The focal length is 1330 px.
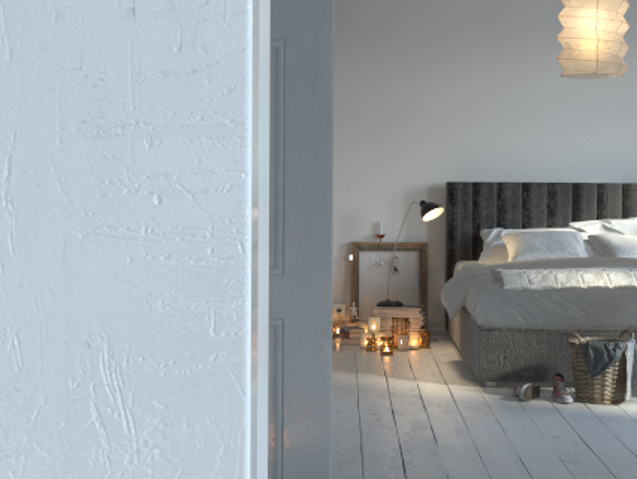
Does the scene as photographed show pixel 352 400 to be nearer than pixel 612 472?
No

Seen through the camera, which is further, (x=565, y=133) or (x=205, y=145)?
(x=565, y=133)

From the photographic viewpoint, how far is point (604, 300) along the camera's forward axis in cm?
687

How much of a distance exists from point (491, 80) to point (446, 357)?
207 cm

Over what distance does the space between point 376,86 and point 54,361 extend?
8714 millimetres

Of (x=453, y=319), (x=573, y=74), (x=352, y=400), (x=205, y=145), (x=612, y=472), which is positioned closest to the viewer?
(x=205, y=145)

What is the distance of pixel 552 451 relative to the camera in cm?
543

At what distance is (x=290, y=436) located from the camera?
3.44 meters

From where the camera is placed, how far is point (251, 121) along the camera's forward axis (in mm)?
388

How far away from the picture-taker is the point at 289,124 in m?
3.39

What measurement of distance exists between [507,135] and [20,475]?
8778mm

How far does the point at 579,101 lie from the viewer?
29.5 feet

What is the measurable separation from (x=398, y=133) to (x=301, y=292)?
5.72m

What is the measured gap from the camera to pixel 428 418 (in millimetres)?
6127

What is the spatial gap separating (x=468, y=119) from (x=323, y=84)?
18.9 feet

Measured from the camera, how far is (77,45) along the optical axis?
0.39 meters

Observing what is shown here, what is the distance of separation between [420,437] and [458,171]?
12.0ft

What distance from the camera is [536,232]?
8.36 metres

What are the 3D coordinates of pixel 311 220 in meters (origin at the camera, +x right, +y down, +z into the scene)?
(-0.02, -0.05, 3.41)

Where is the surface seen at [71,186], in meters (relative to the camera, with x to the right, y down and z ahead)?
(-0.07, -0.02, 0.39)

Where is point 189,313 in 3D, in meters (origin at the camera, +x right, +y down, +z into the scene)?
(-0.04, 0.02, 0.39)

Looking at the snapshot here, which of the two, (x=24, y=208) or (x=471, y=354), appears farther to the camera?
(x=471, y=354)

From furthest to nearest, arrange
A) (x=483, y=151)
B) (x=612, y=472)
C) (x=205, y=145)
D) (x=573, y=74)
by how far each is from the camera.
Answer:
(x=483, y=151) → (x=573, y=74) → (x=612, y=472) → (x=205, y=145)
